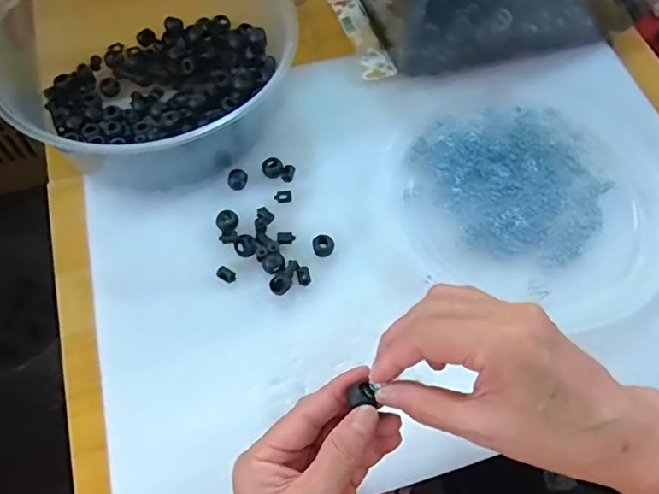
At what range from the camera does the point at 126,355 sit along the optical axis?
396mm

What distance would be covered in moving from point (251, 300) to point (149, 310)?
0.078 m

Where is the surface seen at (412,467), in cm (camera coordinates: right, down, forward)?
(5.6, 14.9, 36.7)

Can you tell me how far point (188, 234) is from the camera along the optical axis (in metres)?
0.443

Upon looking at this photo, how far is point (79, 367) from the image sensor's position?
40.6 cm

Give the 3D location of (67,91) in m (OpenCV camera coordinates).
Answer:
(-0.241, -0.144, 0.496)

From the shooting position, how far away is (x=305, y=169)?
0.478 m

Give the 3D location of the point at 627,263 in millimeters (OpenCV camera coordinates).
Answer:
(250, 14, 458)

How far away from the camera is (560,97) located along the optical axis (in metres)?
0.530

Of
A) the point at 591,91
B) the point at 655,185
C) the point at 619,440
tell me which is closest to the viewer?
the point at 619,440

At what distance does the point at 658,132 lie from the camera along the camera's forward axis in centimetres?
52.2

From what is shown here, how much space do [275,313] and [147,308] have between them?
0.098m

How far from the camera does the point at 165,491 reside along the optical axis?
360 mm

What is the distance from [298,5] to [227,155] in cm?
24.9

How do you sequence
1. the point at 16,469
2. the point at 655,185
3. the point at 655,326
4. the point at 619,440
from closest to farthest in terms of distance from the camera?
the point at 619,440
the point at 655,326
the point at 655,185
the point at 16,469

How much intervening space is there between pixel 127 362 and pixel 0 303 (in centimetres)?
85.2

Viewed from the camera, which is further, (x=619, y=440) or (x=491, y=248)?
(x=491, y=248)

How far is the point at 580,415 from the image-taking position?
0.258 metres

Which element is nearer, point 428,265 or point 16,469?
point 428,265

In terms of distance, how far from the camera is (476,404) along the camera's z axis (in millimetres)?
274

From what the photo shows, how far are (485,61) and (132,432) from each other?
465mm

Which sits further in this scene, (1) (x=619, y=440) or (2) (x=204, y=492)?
(2) (x=204, y=492)

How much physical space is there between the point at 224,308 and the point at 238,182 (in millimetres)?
114
